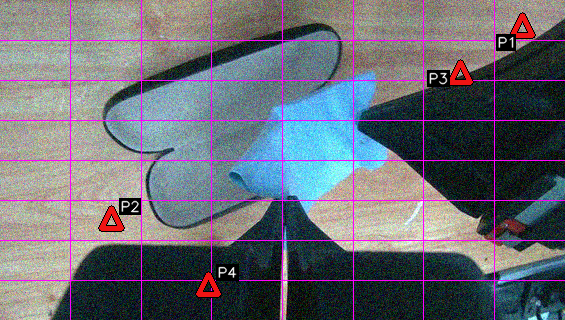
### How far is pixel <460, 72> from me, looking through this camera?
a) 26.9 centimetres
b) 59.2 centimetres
a

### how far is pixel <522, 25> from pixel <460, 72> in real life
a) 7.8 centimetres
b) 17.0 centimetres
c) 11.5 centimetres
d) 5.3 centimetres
a

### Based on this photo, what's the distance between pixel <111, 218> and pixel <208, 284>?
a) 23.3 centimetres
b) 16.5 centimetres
a

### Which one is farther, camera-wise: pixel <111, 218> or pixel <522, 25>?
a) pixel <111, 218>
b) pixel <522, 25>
b

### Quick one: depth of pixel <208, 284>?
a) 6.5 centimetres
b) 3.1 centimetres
b

